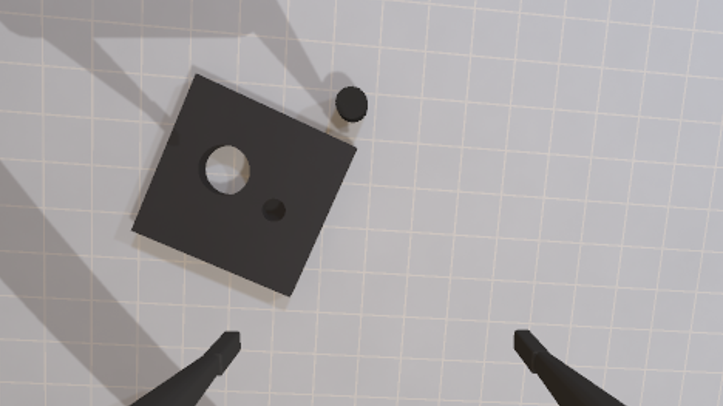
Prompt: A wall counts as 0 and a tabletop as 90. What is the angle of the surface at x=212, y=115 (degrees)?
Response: 90 deg

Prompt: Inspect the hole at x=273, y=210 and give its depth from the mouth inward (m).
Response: 0.010m

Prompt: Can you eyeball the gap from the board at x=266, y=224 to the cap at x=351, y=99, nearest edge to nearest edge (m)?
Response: 0.014m

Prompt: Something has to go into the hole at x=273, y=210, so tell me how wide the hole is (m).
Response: 0.016m

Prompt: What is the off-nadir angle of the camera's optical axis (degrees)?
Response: 5 deg

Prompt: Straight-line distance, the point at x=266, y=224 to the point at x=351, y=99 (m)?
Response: 0.102m

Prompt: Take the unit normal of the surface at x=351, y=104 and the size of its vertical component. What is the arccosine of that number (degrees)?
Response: 0 deg

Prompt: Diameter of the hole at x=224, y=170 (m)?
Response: 0.034m

